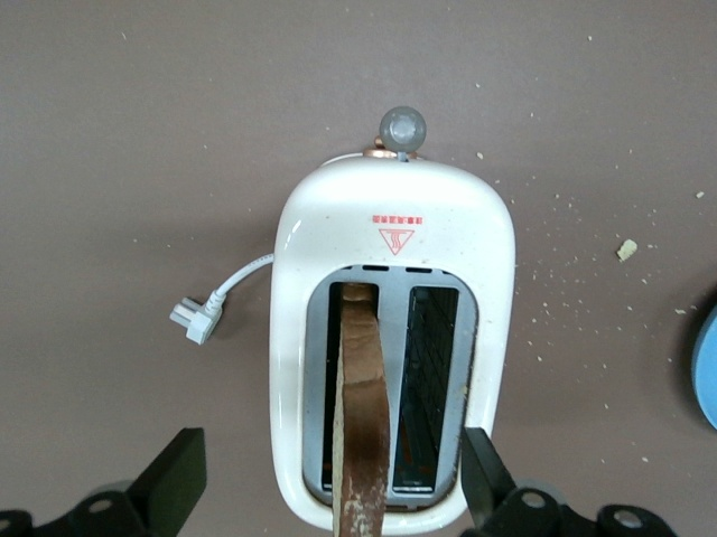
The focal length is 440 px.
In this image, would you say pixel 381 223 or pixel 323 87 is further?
pixel 323 87

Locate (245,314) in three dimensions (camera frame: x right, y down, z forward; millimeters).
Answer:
(-105, 37, 389)

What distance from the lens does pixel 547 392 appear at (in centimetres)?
41.7

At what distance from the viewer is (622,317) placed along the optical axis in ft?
1.31

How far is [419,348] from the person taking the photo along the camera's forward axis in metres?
0.26

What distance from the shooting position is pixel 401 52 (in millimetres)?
337

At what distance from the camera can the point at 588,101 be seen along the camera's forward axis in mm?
349

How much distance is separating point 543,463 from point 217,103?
1.493ft

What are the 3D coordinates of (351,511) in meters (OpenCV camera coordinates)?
(-0.005, 0.094, 0.171)

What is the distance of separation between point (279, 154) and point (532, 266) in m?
0.24

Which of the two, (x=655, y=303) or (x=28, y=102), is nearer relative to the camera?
(x=28, y=102)

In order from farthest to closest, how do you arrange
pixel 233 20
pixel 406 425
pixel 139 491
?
1. pixel 233 20
2. pixel 406 425
3. pixel 139 491

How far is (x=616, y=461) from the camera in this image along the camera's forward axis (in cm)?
43.9

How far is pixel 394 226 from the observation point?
0.688ft

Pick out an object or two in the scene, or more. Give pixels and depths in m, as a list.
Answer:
- toaster [391, 213]: 0.208 m

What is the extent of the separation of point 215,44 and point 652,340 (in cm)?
46.1

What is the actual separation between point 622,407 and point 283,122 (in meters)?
0.41

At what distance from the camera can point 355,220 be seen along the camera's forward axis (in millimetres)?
208
